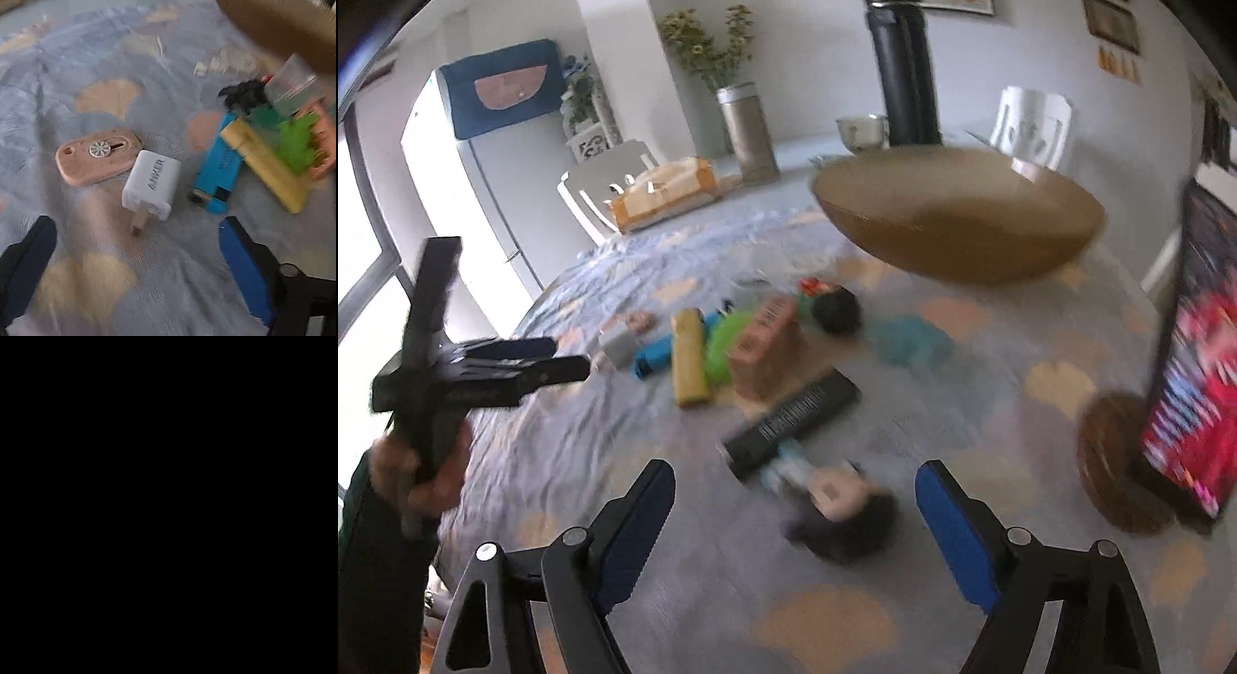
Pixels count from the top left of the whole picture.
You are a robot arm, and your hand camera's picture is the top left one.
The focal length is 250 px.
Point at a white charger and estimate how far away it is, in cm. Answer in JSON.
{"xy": [153, 184], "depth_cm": 12.7}
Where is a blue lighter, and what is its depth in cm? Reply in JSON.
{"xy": [218, 176], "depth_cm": 14.8}
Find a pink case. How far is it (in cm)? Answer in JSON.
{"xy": [96, 158], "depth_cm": 15.3}
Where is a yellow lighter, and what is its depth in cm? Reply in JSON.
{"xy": [265, 168], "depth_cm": 14.8}
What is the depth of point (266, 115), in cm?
18.3
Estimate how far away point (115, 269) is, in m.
0.123
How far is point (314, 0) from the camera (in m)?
0.265
